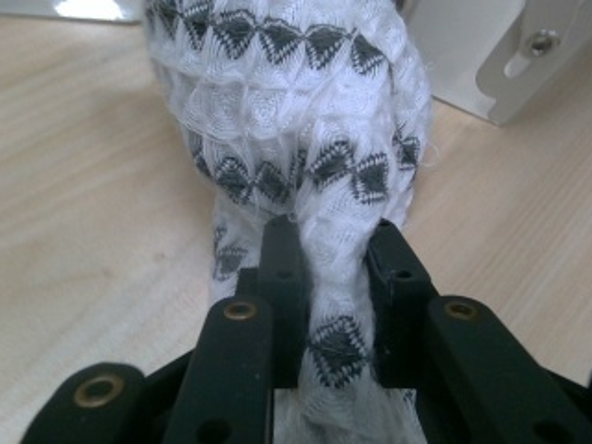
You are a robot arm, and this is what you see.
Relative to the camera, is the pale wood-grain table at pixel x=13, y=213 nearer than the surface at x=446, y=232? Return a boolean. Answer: True
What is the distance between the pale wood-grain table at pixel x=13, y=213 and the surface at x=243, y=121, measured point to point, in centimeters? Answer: 8.3 centimeters.
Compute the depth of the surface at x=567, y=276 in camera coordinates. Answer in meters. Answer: 0.144 meters.
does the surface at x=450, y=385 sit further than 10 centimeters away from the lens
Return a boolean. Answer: False
